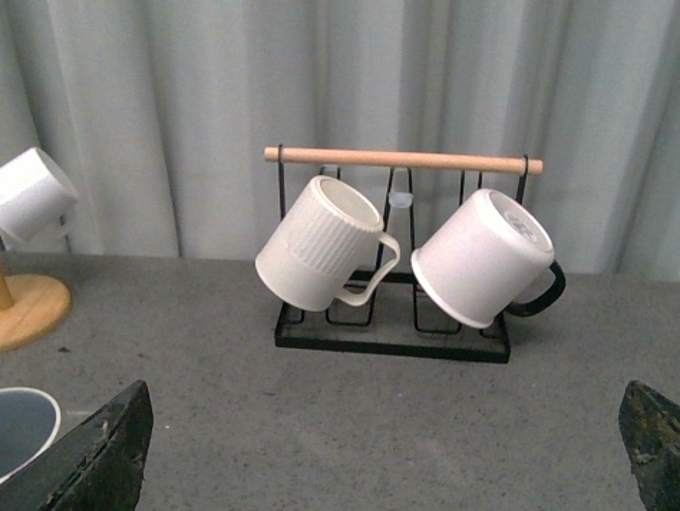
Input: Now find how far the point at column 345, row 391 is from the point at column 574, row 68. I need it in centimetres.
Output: 41.5
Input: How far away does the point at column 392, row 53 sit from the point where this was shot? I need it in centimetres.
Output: 57.9
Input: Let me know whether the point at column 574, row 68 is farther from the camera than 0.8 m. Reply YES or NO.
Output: NO
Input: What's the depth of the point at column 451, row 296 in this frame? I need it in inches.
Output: 18.8
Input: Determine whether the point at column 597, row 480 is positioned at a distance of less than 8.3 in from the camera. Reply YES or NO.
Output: NO
